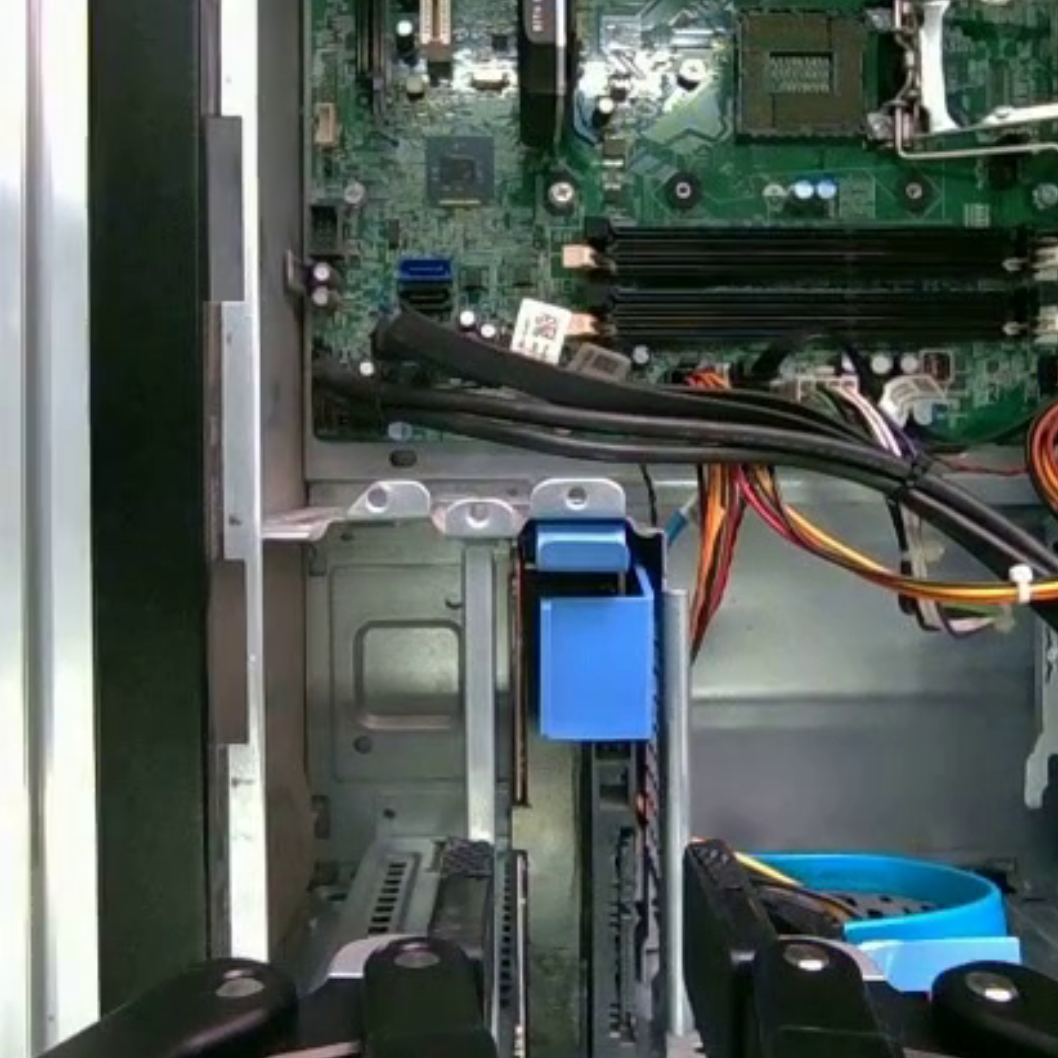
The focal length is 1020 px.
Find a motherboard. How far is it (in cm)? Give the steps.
Position in the image: (603, 73)
Edge pixels: (307, 144), (1030, 144)
Apparent span = 1030 - 307 = 723 px
Actual span ≈ 23.0 cm
Depth = focal length × actual span / apparent span = 1020 × 23.0 / 723 = 32.4 cm
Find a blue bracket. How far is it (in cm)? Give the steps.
Position in the image: (598, 639)
Edge pixels: (595, 523), (595, 740)
Apparent span = 740 - 523 = 217 px
Actual span ≈ 4.0 cm
Depth = focal length × actual span / apparent span = 1020 × 4.0 / 217 = 18.8 cm
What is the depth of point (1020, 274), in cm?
32.1
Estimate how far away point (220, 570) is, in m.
0.17
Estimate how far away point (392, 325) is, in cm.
27.3
